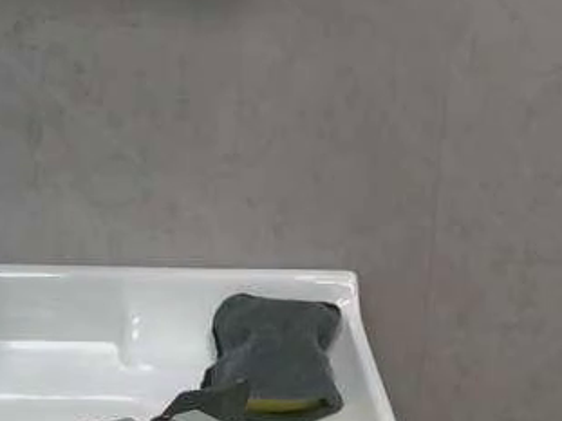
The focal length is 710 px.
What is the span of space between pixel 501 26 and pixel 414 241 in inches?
8.70

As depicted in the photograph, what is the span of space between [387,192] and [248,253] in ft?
0.481

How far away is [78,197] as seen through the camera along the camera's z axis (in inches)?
26.46

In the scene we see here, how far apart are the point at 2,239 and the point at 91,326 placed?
11.1 centimetres

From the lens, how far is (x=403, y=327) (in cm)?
71.7

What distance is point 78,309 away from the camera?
674 mm

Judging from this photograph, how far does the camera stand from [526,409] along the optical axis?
2.445ft

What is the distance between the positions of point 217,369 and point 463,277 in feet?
0.911

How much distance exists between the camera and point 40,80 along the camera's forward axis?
64.4 centimetres

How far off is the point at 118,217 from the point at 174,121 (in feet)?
0.342

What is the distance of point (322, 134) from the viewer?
2.172 feet

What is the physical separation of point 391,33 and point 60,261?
0.371m

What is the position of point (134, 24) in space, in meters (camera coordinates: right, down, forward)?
(-0.123, -0.160, 0.633)

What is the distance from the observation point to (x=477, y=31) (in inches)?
25.06

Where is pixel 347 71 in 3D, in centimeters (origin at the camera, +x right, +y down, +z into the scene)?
(6.2, -12.7, 64.6)

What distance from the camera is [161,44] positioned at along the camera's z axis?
0.638 m

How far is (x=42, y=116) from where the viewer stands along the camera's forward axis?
2.138 ft

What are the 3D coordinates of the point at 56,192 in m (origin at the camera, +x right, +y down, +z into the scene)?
(-0.199, -0.016, 0.670)
